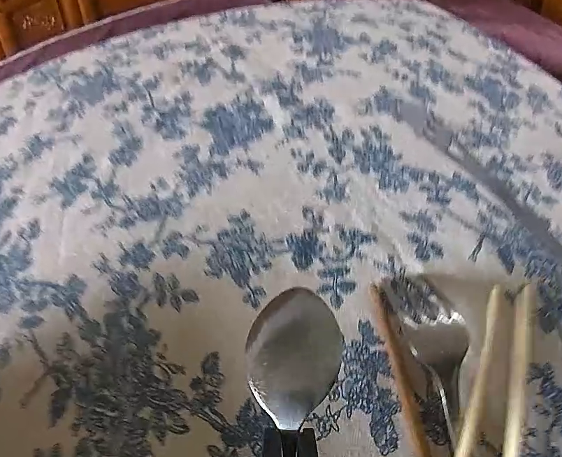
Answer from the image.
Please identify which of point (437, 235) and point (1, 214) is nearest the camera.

Point (437, 235).

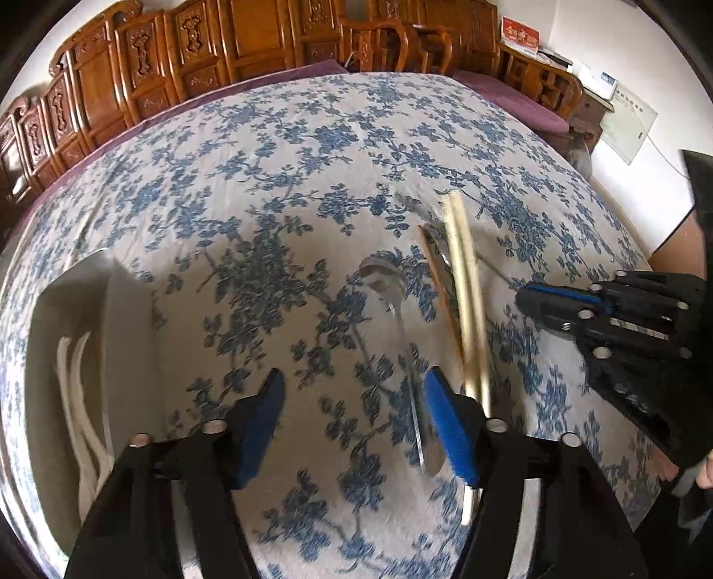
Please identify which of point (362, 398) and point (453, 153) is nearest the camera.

Point (362, 398).

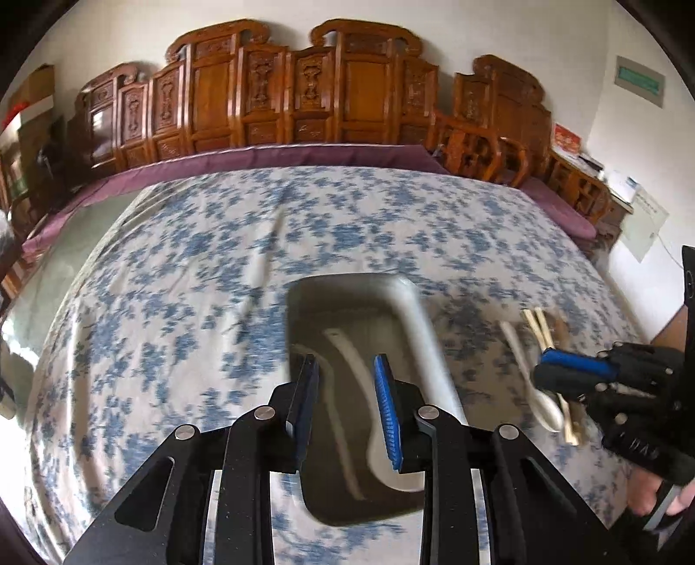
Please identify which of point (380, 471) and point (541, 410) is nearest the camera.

Point (380, 471).

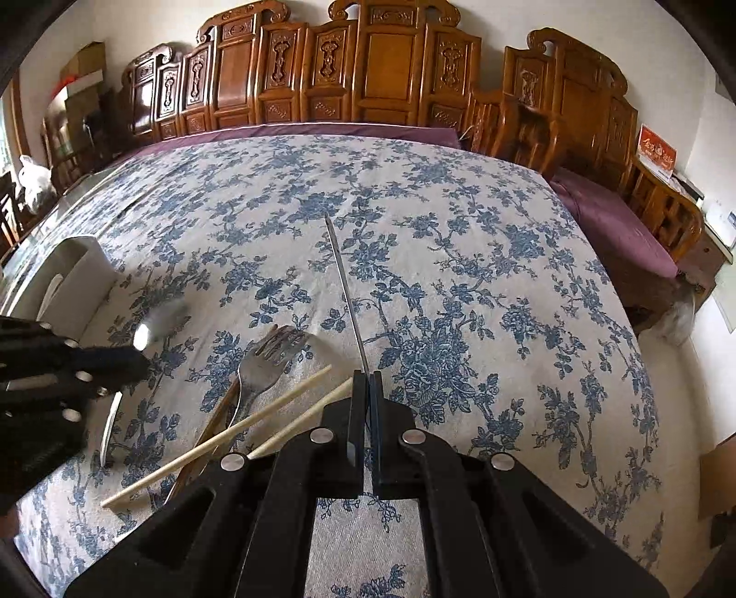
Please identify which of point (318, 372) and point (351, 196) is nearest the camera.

Point (318, 372).

